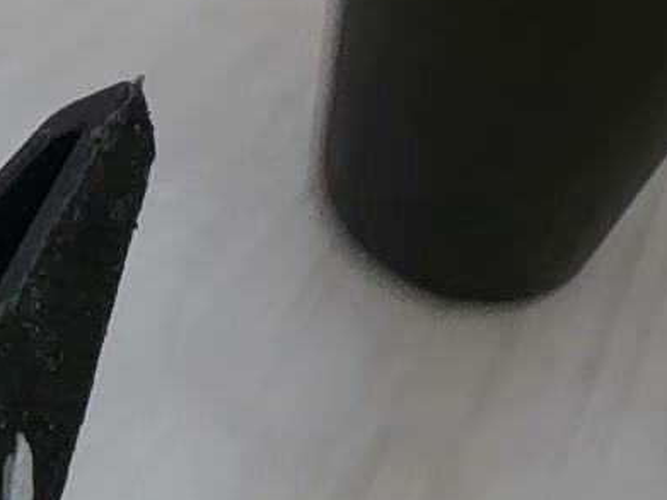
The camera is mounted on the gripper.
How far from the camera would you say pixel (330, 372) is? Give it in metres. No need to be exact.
Approximately 0.21 metres.
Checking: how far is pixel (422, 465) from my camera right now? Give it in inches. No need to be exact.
Estimated at 8 inches.
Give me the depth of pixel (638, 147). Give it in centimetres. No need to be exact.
The camera is 19 centimetres from pixel (638, 147).
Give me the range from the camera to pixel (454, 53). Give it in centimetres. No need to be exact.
About 17 centimetres from the camera.
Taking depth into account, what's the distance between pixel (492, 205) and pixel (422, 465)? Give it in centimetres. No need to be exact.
Around 5 centimetres.
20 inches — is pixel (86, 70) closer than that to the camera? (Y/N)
Y.
